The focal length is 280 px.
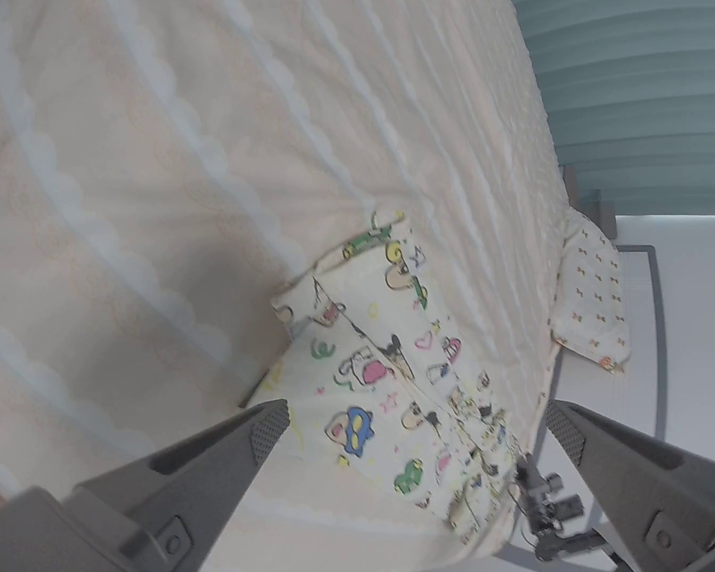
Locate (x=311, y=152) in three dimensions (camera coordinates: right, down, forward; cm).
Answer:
(-3.7, -9.7, 19.2)

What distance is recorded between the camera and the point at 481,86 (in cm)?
37.6

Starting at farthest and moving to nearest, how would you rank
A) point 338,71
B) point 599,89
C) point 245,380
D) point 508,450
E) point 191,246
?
point 599,89
point 508,450
point 338,71
point 245,380
point 191,246

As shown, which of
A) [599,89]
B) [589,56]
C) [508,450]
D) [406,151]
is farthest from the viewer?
[599,89]

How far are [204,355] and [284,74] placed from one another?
19.4 cm

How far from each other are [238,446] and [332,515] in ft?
0.714

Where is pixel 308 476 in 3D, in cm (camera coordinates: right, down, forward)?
(-4.5, 15.3, 20.1)

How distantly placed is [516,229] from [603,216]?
1199 millimetres

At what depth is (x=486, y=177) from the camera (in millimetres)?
386

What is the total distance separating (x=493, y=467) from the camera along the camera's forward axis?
40.6 centimetres

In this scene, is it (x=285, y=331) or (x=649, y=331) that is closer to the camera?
(x=285, y=331)

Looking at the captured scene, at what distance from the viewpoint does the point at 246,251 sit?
17.1 centimetres

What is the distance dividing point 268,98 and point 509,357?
566 mm

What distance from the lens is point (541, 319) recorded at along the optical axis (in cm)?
68.8

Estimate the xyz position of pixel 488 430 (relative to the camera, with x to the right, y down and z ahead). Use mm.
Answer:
(204, 243, 391)

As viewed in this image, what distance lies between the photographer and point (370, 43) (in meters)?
0.217

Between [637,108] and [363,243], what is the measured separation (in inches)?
61.32

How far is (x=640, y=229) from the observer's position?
3.266 ft

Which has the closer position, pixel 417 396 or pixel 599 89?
pixel 417 396

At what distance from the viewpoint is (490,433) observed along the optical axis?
0.393 m

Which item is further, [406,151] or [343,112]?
[406,151]

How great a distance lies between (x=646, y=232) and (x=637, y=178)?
311mm

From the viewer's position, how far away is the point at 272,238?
0.594 feet
